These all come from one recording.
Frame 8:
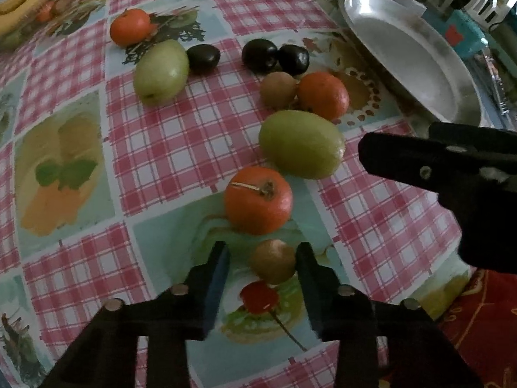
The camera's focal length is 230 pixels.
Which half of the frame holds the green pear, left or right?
Left.
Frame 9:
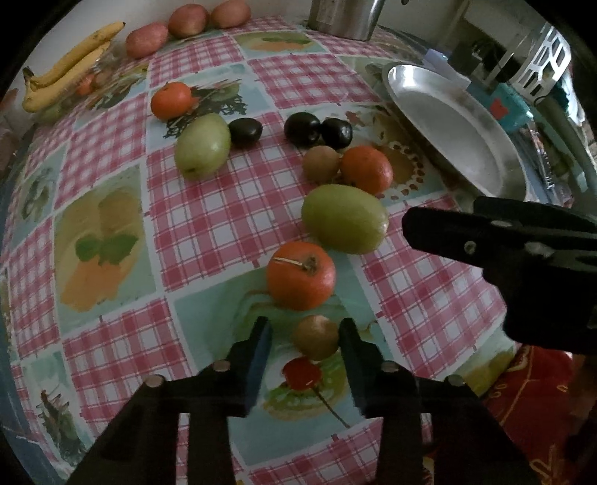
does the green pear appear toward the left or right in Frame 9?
Left.
